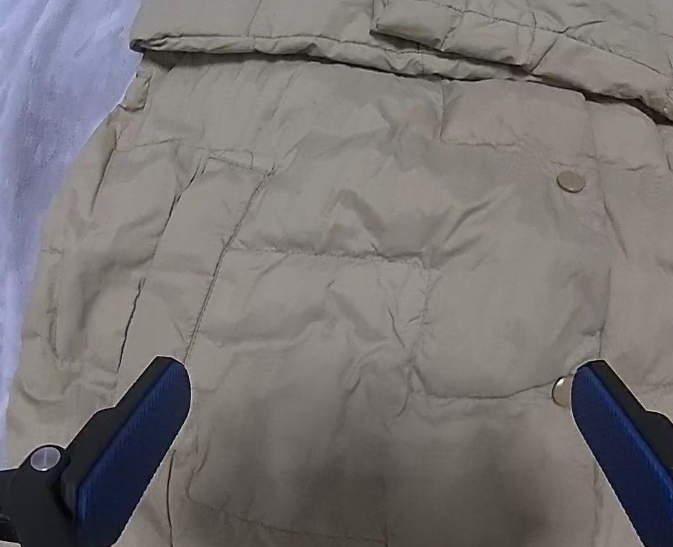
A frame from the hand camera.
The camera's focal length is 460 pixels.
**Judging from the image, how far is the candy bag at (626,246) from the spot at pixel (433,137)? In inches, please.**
I don't see the candy bag anywhere in the frame.

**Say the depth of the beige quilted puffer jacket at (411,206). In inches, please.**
8.0 inches, roughly.

